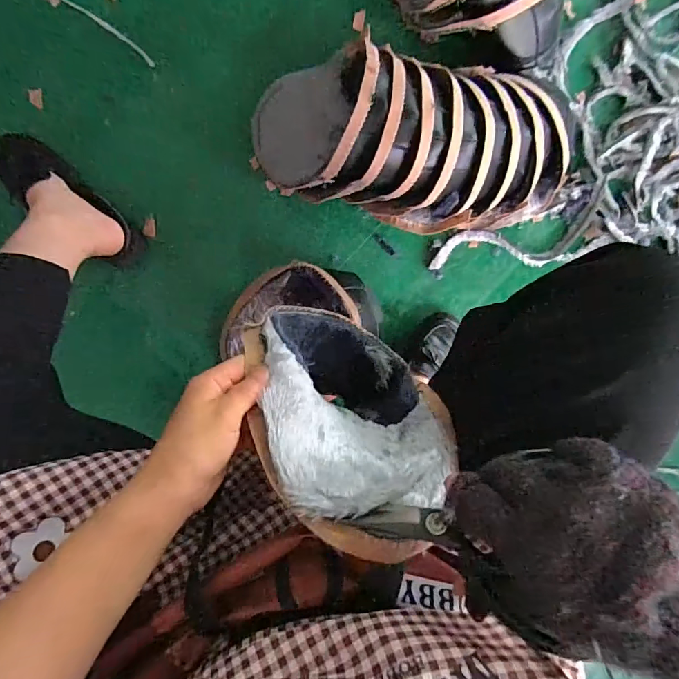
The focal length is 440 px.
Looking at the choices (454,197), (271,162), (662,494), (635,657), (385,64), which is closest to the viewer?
(635,657)

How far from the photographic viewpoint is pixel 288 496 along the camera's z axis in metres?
0.26

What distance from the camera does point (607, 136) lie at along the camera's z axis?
2.341ft

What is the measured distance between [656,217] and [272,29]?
0.67 meters

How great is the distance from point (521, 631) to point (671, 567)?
83 millimetres

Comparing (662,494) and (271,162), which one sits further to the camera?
(271,162)

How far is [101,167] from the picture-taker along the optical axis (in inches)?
24.71

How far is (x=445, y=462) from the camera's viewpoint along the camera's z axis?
342mm

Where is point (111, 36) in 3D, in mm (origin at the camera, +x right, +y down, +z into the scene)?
(-326, -433, 632)

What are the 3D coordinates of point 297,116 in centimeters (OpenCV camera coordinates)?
(-6.2, -32.9, 65.3)

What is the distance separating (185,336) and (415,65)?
48.7 cm

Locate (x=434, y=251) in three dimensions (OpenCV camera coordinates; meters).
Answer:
(0.150, -0.139, 0.699)

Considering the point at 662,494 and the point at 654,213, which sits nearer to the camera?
the point at 662,494

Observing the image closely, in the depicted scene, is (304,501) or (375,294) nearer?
(304,501)

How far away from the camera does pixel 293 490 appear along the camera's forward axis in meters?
0.26

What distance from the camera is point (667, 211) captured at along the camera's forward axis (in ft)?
2.38

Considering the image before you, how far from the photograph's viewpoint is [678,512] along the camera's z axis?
0.701ft

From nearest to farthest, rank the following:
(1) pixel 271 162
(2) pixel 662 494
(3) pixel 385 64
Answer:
(2) pixel 662 494, (3) pixel 385 64, (1) pixel 271 162

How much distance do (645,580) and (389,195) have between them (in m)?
0.50

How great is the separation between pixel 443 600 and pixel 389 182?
1.559 ft

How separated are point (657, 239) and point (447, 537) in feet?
2.37

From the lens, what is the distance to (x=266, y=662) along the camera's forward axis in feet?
0.80

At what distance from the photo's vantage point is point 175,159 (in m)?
0.65
